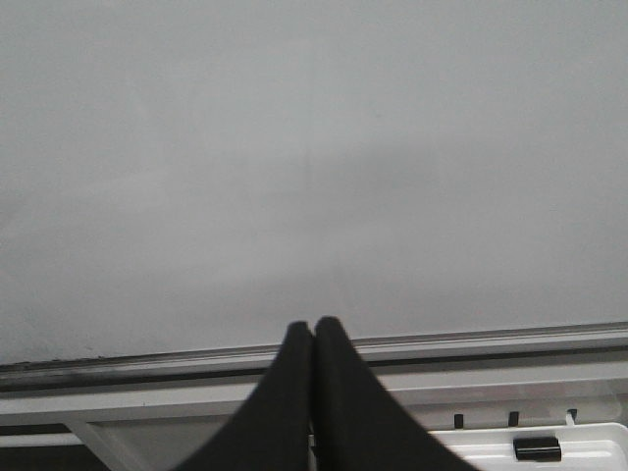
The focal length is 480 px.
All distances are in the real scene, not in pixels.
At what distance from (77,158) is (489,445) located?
354mm

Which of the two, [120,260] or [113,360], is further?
[113,360]

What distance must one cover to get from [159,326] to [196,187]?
0.382 feet

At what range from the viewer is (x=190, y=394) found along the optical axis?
359 millimetres

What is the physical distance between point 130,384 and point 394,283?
22.9cm

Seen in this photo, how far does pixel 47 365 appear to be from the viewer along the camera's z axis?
0.340 meters

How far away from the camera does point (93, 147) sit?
22.6cm

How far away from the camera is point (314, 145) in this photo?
8.56 inches

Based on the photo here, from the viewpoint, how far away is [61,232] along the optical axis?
260mm

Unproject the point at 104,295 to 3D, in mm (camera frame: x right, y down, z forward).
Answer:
(-128, 42, 291)

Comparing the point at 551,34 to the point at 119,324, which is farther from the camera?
the point at 119,324

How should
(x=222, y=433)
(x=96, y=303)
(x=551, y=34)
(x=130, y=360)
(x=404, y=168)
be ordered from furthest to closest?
(x=130, y=360) > (x=96, y=303) > (x=404, y=168) > (x=551, y=34) > (x=222, y=433)

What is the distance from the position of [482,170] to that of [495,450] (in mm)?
261

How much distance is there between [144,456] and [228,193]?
32.1 centimetres

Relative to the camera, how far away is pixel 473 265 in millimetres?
257

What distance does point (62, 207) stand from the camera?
24.9cm

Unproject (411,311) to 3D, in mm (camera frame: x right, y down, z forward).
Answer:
(55, 51, 284)

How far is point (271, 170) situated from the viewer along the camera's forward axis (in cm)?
22.7

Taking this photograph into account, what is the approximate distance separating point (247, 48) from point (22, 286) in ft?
0.680

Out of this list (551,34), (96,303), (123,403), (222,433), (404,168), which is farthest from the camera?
(123,403)

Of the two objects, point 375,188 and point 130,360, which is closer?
point 375,188

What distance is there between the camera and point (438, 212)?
0.774ft

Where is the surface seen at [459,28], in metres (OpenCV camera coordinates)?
(0.054, -0.074, 0.183)
